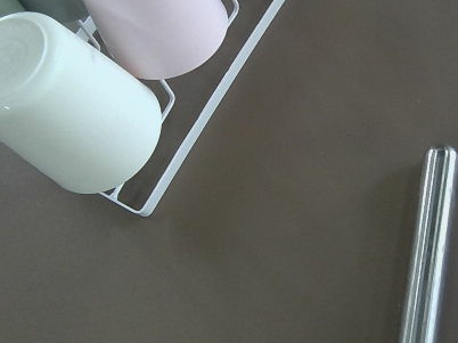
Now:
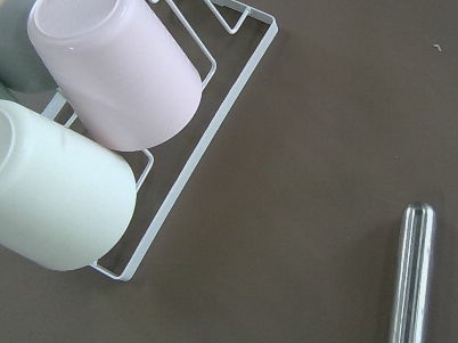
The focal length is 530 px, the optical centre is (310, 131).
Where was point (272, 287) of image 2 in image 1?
[292, 226]
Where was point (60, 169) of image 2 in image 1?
[90, 84]
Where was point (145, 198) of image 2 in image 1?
[165, 135]
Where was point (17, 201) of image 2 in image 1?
[48, 111]
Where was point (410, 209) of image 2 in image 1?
[433, 150]
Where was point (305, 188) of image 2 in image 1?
[326, 130]
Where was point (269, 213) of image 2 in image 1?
[289, 154]
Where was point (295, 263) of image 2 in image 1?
[315, 203]
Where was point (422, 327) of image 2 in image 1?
[441, 266]
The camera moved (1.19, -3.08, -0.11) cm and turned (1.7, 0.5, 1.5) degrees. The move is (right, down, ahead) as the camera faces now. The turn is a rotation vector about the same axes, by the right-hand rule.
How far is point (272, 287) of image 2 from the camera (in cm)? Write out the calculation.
Same point in image 1: (292, 226)
Lens distortion: small
Corrected for the turn = (292, 226) rotated by (-1.7, -0.5, -1.5) degrees = (290, 243)
Parallax in y = 243 - 287 = -44 px
Pixels from centre = 243 - 131 = 112 px
Depth = (focal length * move down - pixels from centre * move ahead) / parallax = (530 * (-3.08) - 112 * (-0.11)) / (-44) = (-1632.4 - (-12.32)) / (-44) = -1620.08 / (-44) = 36.8 cm
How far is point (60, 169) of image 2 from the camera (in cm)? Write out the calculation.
Same point in image 1: (90, 84)
Lens distortion: small
Corrected for the turn = (90, 84) rotated by (-1.7, -0.5, -1.5) degrees = (84, 106)
Parallax in y = 106 - 169 = -63 px
Pixels from centre = 106 - 131 = -25 px
Depth = (focal length * move down - pixels from centre * move ahead) / parallax = (530 * (-3.08) - (-25) * (-0.11)) / (-63) = (-1632.4 - 2.75) / (-63) = -1635.15 / (-63) = 26.0 cm
